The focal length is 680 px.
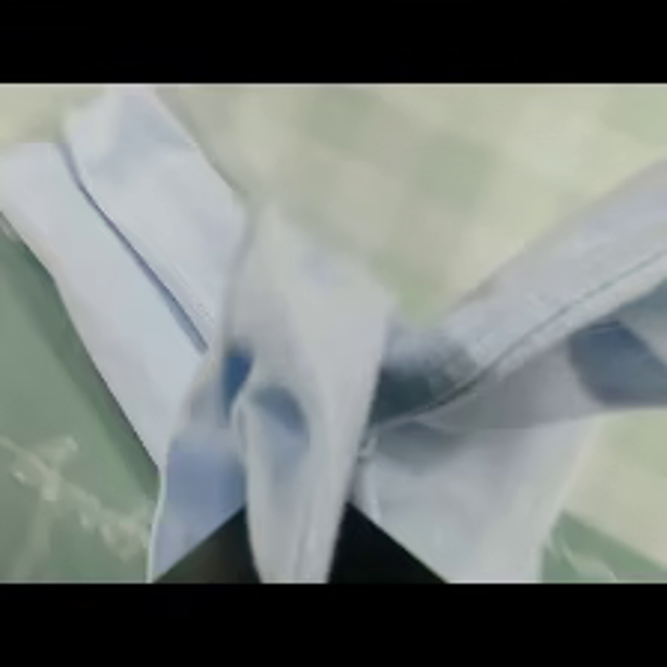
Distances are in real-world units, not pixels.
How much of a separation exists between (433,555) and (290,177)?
23.4 centimetres

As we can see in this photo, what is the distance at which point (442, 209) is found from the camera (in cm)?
39.1

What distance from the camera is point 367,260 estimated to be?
1.309 ft

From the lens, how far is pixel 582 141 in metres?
0.378

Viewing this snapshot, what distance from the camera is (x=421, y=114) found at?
1.316 feet

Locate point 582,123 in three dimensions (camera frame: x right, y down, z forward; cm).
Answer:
(16.2, -13.7, 37.9)

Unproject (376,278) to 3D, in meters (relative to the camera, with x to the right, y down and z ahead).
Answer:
(0.051, -0.054, 0.396)

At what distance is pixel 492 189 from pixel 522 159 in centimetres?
2.3

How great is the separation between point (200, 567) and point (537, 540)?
267 mm

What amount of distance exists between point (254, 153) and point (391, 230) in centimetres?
9.9

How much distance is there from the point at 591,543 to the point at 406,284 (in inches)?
6.68

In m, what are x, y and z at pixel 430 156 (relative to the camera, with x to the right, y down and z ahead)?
(0.082, -0.125, 0.397)

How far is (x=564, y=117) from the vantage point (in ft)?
1.251

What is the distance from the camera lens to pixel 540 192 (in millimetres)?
380

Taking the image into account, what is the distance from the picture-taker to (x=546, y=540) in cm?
35.6

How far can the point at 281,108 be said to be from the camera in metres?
0.420

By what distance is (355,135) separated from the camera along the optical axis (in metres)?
0.408
